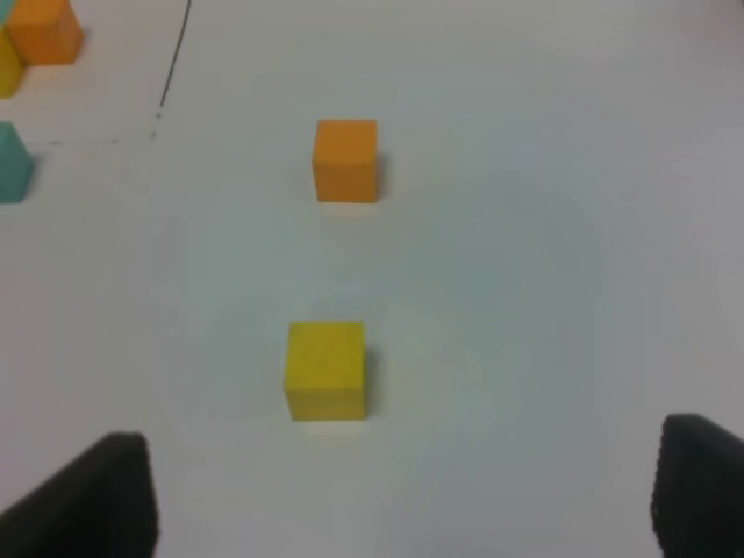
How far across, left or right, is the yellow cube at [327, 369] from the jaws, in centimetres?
2.0 cm to the left.
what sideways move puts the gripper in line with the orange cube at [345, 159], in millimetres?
10 mm to the left.
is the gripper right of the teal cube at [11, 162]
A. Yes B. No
A. Yes
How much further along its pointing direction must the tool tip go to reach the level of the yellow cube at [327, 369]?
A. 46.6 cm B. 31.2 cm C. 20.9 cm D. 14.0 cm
C. 20.9 cm
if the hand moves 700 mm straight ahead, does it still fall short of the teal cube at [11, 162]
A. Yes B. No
B. No
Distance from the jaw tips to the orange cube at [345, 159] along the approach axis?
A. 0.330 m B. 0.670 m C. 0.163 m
A. 0.330 m
